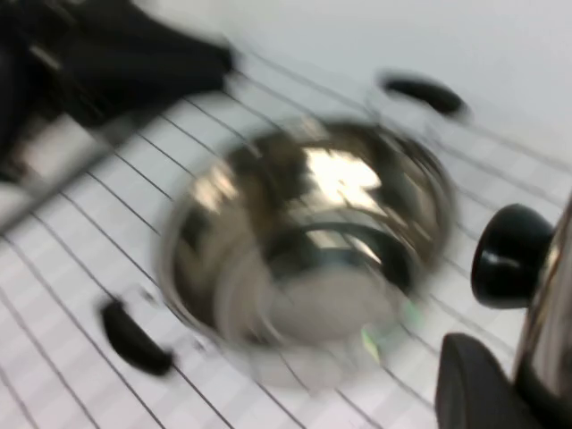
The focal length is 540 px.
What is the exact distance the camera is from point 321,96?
26.63 inches

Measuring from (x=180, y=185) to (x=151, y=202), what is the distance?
0.038m

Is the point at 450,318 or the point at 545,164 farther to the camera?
the point at 545,164

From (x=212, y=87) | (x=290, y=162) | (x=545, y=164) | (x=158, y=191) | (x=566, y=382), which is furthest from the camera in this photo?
(x=158, y=191)

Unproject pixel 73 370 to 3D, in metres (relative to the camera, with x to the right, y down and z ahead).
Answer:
(-0.199, 0.136, 0.516)

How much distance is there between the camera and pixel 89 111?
23.4 centimetres

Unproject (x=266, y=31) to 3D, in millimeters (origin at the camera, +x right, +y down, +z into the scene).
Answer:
(-22, -242, 678)

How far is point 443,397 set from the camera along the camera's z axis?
0.112 metres

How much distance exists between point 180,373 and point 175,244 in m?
0.134

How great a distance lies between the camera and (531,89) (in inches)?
18.61

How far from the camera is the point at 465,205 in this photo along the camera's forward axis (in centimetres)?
54.0

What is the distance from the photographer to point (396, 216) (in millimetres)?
477

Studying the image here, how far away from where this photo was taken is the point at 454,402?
0.101 m

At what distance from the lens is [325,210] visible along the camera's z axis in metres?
0.507

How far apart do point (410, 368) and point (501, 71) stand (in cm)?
26.9

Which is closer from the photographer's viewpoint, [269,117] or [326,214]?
[326,214]

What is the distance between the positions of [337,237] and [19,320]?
0.339 m

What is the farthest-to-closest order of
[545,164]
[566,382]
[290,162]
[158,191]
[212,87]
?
[158,191] → [545,164] → [290,162] → [212,87] → [566,382]

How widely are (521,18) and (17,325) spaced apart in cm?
54.7

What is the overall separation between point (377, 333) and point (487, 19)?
280 millimetres

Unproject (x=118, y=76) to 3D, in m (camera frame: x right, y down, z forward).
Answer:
(-0.066, -0.059, 0.216)

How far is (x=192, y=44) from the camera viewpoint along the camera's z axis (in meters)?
0.228

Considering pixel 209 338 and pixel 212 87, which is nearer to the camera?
pixel 212 87
